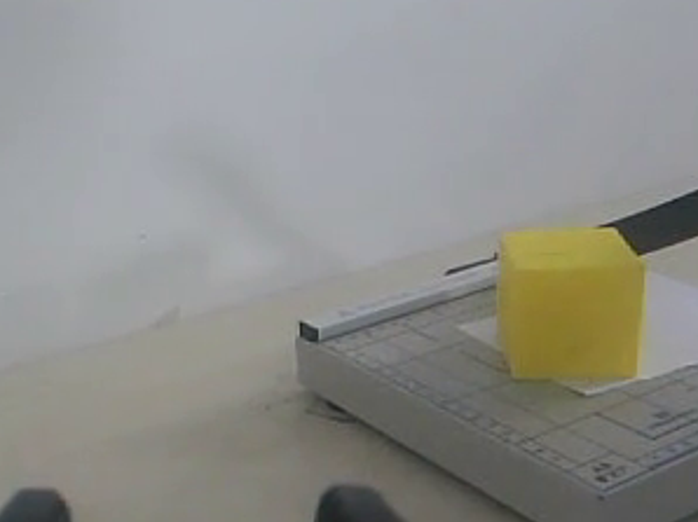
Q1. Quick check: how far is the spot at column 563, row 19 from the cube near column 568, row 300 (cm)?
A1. Around 36.9 centimeters, point to point.

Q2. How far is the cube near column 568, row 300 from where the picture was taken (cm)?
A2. Somewhere near 58.9 centimeters.

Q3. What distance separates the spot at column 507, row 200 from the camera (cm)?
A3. I'd estimate 92.4 centimeters.

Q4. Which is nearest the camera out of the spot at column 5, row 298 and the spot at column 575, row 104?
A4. The spot at column 5, row 298 is in front.

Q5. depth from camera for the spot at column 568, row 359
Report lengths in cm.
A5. 60.0 centimeters or so.

